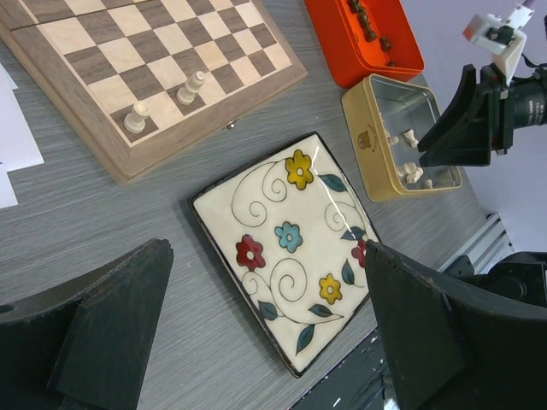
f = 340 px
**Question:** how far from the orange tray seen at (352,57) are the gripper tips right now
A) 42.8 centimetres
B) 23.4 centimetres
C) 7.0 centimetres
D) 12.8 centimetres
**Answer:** A) 42.8 centimetres

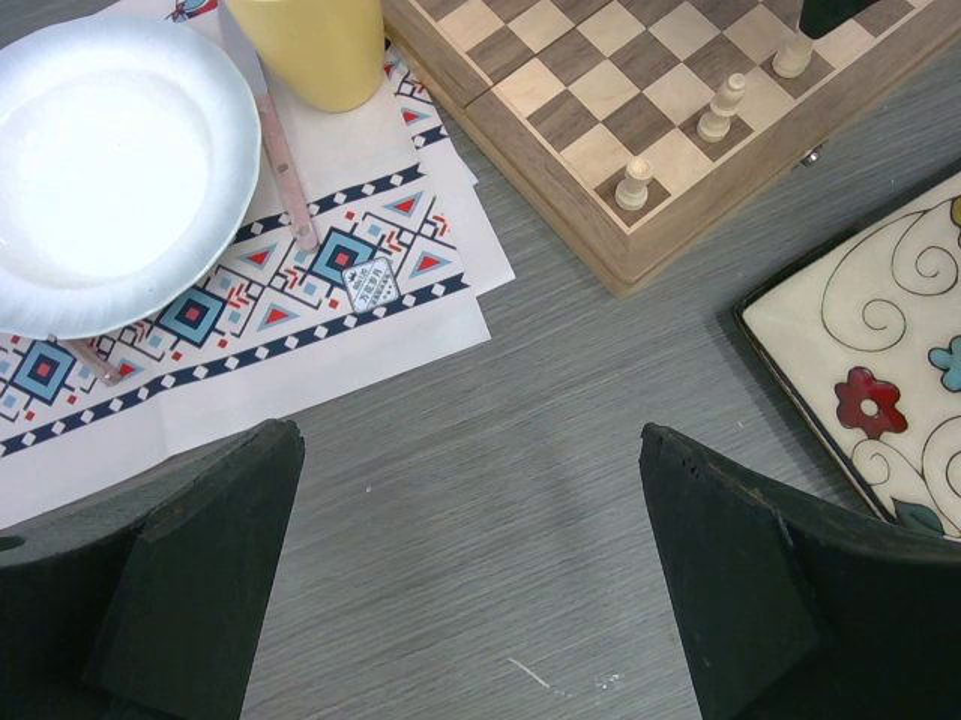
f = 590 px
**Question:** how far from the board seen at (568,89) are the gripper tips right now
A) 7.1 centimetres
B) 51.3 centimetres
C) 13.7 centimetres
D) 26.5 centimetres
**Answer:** D) 26.5 centimetres

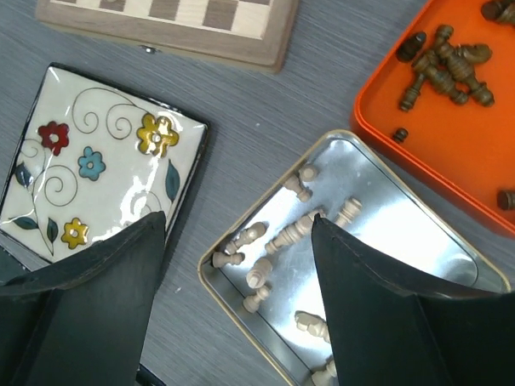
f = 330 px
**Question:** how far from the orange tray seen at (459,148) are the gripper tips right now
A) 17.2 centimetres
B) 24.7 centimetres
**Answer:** B) 24.7 centimetres

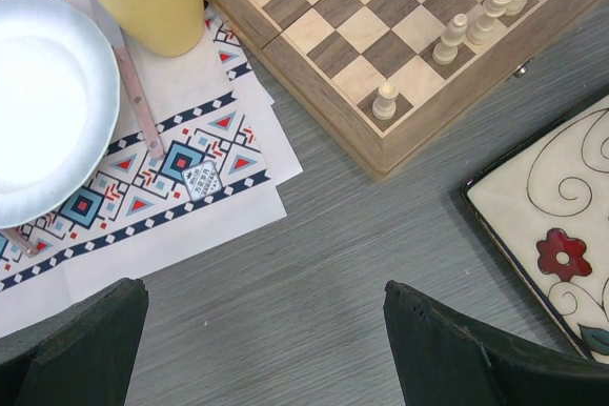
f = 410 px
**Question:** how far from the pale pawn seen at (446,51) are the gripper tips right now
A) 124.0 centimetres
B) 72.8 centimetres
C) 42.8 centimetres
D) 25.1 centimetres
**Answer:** D) 25.1 centimetres

